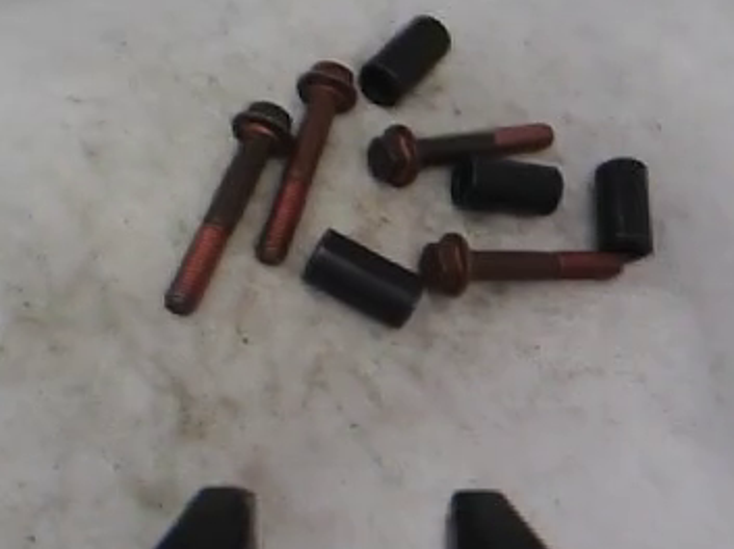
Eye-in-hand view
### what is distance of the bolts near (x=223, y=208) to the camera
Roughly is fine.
About 301 mm from the camera.

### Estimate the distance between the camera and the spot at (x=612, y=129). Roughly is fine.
I'd estimate 388 mm.

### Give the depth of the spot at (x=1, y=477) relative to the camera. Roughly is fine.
That's 251 mm.

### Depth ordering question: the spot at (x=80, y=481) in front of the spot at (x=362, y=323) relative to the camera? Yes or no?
Yes

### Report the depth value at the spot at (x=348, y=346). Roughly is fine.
Maybe 304 mm.

